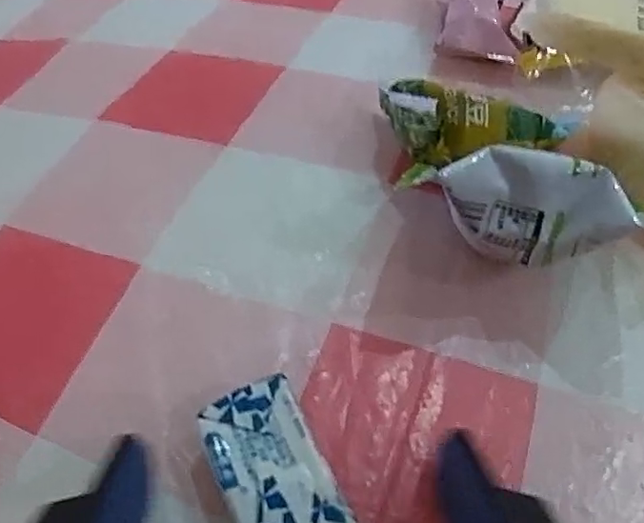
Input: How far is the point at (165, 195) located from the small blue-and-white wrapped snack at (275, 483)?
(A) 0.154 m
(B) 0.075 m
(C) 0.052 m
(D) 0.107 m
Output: (D)
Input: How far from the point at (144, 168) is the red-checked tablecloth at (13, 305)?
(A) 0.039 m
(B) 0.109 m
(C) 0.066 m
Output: (C)
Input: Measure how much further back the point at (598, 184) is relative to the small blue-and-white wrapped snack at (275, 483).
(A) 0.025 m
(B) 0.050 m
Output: (A)
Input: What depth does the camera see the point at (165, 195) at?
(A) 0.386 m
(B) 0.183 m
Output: (B)
